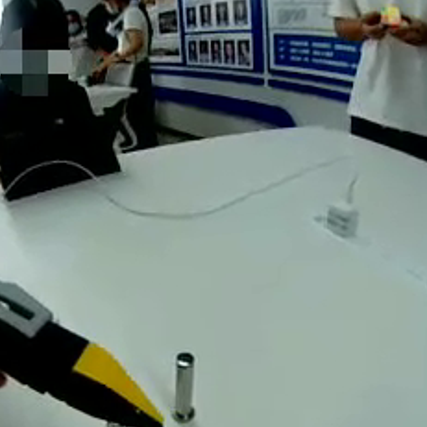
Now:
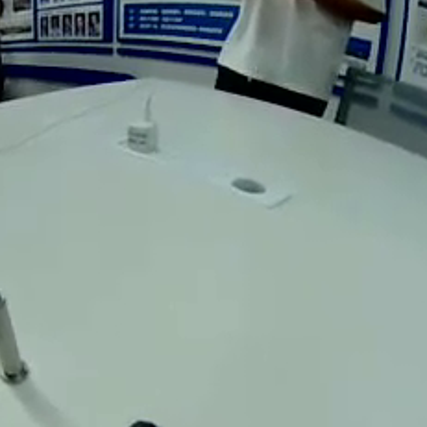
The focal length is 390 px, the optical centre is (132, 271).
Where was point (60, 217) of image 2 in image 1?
[277, 317]
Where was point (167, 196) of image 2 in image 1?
[374, 300]
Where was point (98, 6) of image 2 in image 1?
[247, 34]
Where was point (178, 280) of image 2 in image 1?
[394, 409]
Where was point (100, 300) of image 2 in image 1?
out of view
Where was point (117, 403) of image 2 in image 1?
out of view
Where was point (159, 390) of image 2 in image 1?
out of view
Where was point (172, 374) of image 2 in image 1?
out of view
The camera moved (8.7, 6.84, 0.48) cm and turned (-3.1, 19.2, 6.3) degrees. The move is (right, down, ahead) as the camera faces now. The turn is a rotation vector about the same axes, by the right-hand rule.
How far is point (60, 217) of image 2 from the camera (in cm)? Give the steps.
Match in image 1: (277, 317)
Lens distortion: too large to triangulate
Depth: about 37.1 cm
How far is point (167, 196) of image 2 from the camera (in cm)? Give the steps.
Match in image 1: (374, 300)
Lens distortion: too large to triangulate
Depth: about 41.1 cm
